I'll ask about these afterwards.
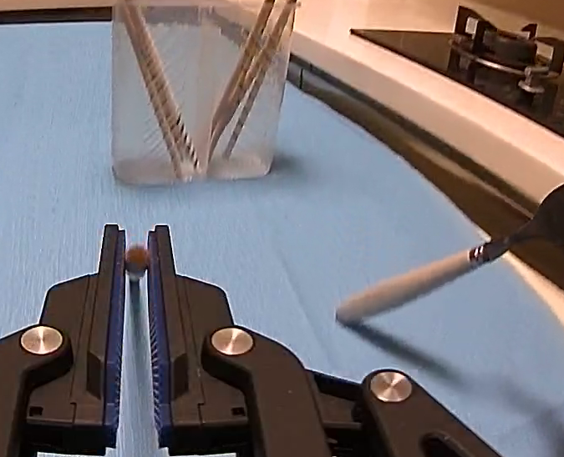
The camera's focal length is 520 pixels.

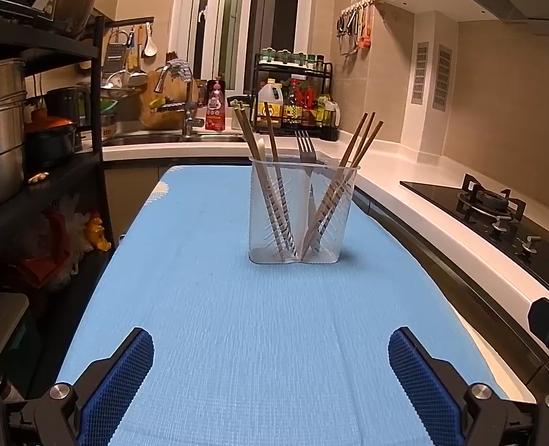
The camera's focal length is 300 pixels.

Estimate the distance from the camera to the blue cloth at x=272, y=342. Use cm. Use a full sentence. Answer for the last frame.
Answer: The distance from the camera to the blue cloth at x=272, y=342 is 29.6 centimeters.
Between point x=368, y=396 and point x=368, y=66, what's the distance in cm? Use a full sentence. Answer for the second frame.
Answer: The straight-line distance between point x=368, y=396 and point x=368, y=66 is 123.9 centimeters.
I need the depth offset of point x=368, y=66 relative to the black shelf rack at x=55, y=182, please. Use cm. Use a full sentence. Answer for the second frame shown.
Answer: Relative to the camera, point x=368, y=66 is deeper than the black shelf rack at x=55, y=182 by 50.5 centimeters.
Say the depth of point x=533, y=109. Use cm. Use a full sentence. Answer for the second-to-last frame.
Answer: Point x=533, y=109 has a depth from the camera of 56.3 centimeters.
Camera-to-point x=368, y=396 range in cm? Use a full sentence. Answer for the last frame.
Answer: Point x=368, y=396 is at a depth of 23.4 centimeters.
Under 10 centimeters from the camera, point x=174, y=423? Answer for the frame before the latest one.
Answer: Yep.
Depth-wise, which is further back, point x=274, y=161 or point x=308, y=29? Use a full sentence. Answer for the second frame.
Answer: Of point x=274, y=161 and point x=308, y=29, the camera is farther from point x=308, y=29.
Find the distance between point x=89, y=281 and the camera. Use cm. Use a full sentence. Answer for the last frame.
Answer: The image puts point x=89, y=281 at a depth of 81.3 centimeters.
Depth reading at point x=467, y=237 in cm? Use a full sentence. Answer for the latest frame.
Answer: The z-distance from the camera to point x=467, y=237 is 47.1 centimeters.
